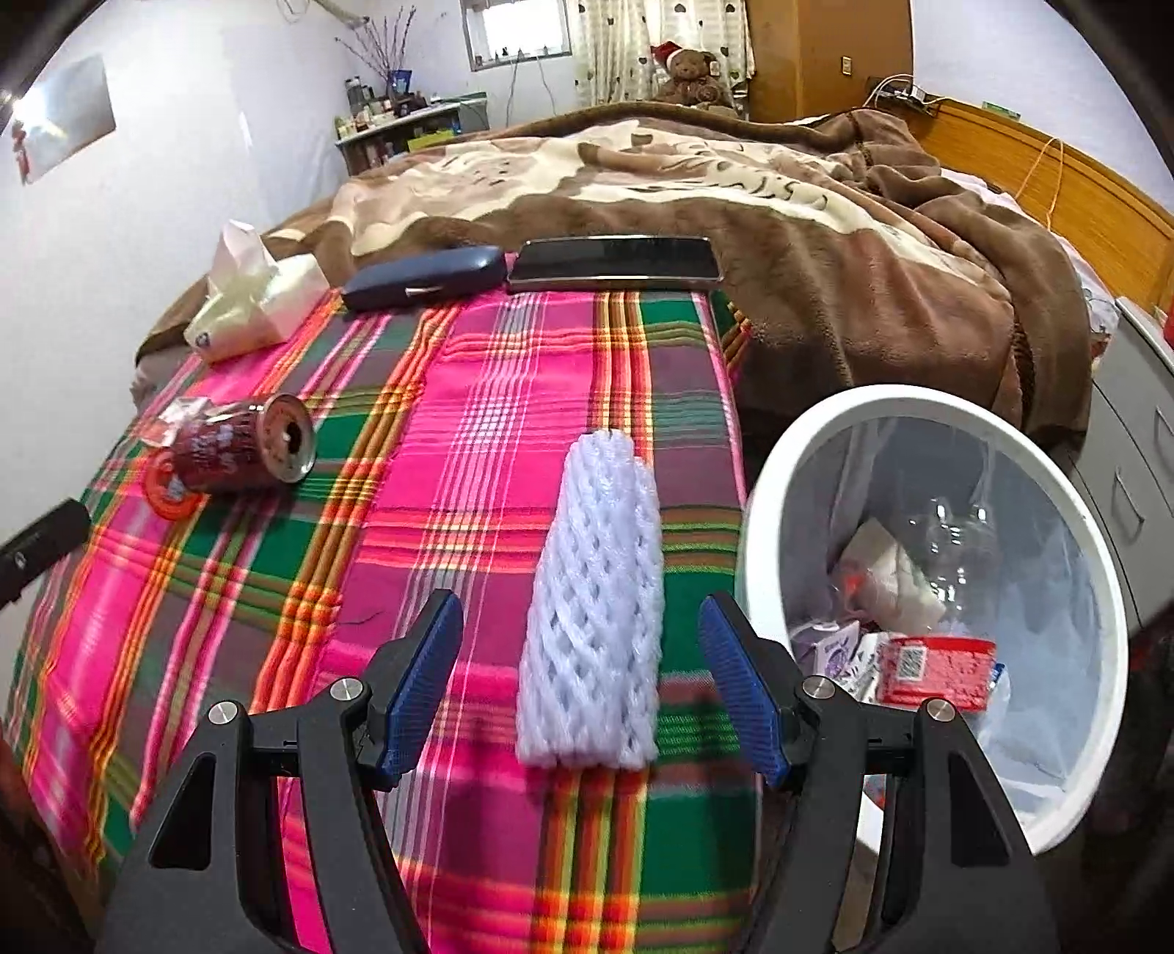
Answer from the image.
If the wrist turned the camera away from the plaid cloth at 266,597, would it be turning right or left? right
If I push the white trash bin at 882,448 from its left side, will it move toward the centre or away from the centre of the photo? away from the centre
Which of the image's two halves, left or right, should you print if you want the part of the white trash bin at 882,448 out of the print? left
